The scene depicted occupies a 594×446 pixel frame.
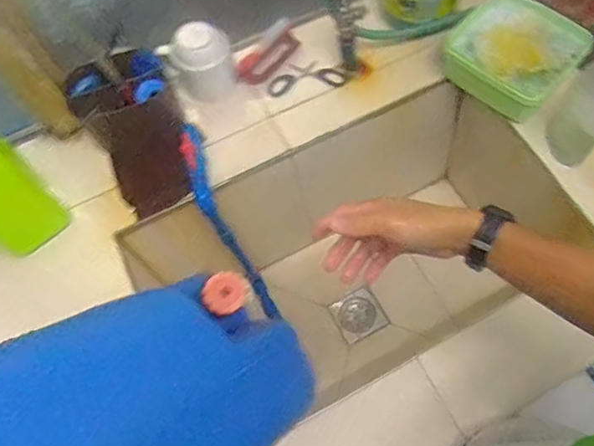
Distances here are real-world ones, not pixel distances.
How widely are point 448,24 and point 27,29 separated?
2.171ft

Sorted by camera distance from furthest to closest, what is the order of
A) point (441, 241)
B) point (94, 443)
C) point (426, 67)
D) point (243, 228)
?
point (243, 228) > point (426, 67) > point (441, 241) > point (94, 443)

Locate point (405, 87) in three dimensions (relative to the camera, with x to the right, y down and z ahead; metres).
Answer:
(0.202, -0.250, 0.979)

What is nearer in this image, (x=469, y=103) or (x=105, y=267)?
(x=105, y=267)

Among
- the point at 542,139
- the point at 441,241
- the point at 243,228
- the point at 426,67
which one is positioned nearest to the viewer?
the point at 441,241

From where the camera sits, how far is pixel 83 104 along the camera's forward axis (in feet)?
2.829

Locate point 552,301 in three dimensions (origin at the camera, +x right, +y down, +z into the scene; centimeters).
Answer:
(24.7, 7.6, 49.5)

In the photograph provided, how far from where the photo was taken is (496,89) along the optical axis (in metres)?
0.853

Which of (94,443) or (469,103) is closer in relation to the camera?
(94,443)

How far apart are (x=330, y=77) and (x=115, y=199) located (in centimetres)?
41.7

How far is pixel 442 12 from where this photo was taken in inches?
36.67

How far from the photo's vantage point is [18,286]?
878 mm

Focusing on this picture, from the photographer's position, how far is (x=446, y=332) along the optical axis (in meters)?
1.136

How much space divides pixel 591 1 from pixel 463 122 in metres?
0.758

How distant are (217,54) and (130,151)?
21.2cm

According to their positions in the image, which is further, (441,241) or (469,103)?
(469,103)

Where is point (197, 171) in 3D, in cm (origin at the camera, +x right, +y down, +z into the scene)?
(-15.1, -8.1, 86.9)

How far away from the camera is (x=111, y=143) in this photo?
893 mm

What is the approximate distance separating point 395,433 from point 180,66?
39.94 inches

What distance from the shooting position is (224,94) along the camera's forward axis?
3.158 feet

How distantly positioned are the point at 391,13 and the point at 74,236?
0.653m

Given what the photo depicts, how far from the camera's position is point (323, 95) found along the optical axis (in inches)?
38.01

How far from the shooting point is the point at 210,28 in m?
0.914
